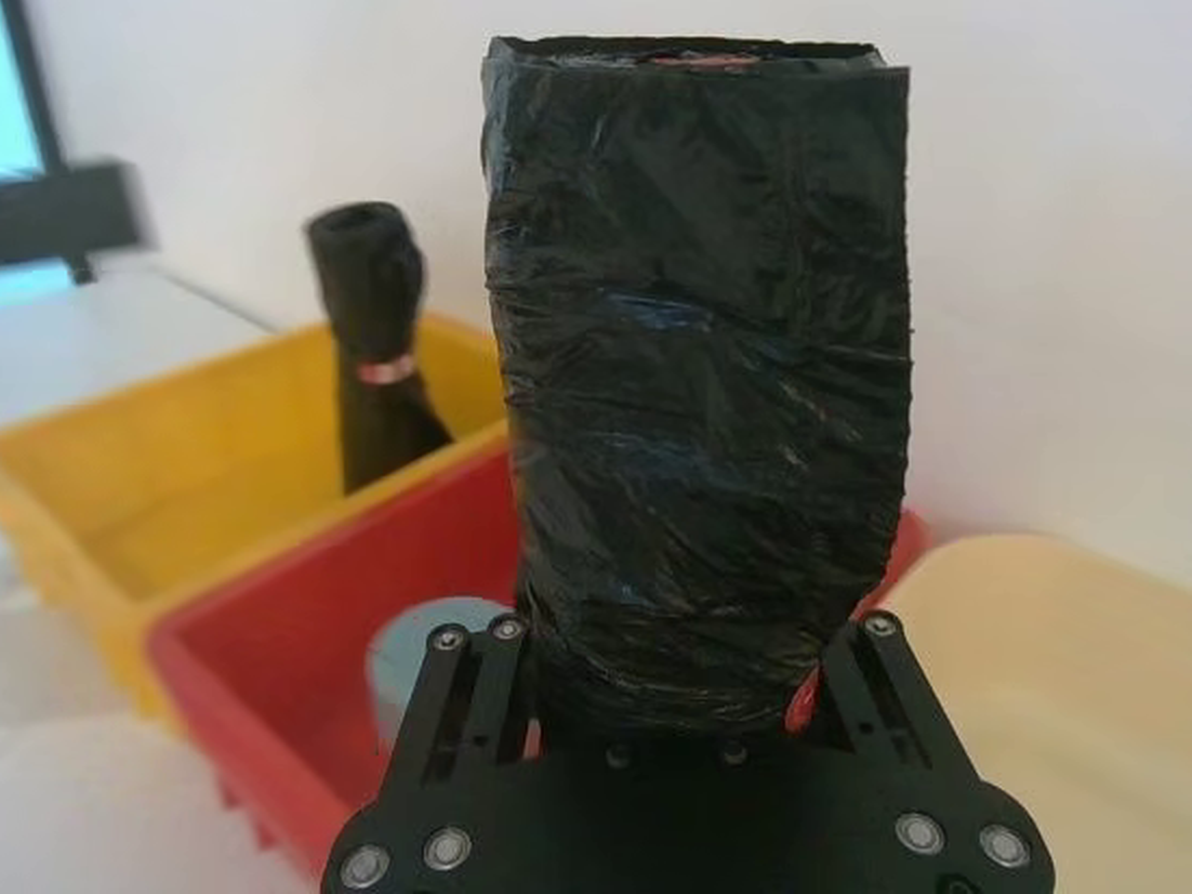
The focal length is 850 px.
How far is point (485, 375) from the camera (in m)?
0.479
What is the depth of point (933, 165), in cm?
31.1
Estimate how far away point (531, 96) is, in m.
0.082
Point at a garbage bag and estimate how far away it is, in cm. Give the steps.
Position in the image: (699, 275)
Edges: (507, 388), (909, 384)
Size in pixels = sqrt((909 - 507)**2 + (388 - 384)**2) = 402 px
Real size ~ 4.3 cm
Depth = focal length * real size / size in pixels = 850 * 4.3 / 402 = 9.1 cm
